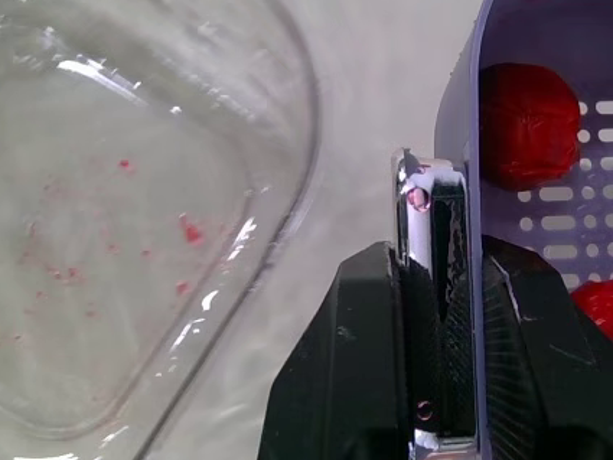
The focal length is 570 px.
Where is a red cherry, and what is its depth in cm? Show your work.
Location: (528, 108)
Edge pixels: (530, 65), (530, 188)
Size in the image = 188 - 65 = 123 px
Actual size ~ 2.8 cm
Distance = focal length * actual size / size in the image = 570 * 2.8 / 123 = 13.0 cm
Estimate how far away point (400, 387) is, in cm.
6.1
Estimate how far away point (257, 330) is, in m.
0.177
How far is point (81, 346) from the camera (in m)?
0.169
